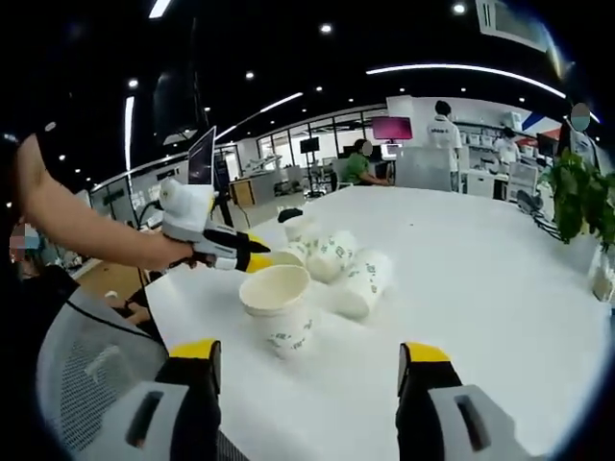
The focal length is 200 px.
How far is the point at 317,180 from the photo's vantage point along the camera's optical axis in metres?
4.860

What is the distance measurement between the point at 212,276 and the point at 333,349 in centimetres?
33.5

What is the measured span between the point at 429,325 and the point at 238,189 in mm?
5229

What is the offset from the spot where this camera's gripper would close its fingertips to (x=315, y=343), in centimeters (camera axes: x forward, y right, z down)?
(10.7, -0.2, 6.4)

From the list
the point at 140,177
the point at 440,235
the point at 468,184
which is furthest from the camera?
the point at 140,177

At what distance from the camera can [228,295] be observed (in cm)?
35.5

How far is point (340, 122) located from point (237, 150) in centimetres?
296.2

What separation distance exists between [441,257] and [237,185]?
16.829 ft

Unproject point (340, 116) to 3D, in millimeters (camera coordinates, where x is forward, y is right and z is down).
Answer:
(4751, 902, -3680)

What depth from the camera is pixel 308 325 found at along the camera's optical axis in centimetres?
20.7

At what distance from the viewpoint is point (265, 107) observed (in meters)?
3.910

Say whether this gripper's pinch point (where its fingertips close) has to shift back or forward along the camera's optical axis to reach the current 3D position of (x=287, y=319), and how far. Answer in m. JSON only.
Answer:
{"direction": "forward", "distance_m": 0.052}

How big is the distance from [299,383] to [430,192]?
1.051 meters

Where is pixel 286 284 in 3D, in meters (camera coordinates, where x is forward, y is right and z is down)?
(0.223, -0.024, 0.041)

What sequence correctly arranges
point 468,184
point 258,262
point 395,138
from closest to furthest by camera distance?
1. point 258,262
2. point 468,184
3. point 395,138

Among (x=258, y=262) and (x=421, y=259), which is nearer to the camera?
(x=258, y=262)

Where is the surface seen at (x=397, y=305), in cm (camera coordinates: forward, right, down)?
(26.6, 12.9, 8.4)

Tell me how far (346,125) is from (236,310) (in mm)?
5837

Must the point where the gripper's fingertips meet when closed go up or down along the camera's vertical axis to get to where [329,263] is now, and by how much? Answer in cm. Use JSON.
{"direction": "up", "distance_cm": 3.0}

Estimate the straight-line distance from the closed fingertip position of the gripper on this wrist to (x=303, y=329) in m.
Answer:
0.078

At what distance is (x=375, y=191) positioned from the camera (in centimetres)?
102.2

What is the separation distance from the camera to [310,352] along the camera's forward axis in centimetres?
22.1

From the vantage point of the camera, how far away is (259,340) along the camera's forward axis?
9.76 inches

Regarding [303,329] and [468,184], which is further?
[468,184]

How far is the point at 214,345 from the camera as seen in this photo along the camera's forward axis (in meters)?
0.093

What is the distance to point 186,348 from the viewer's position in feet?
0.274
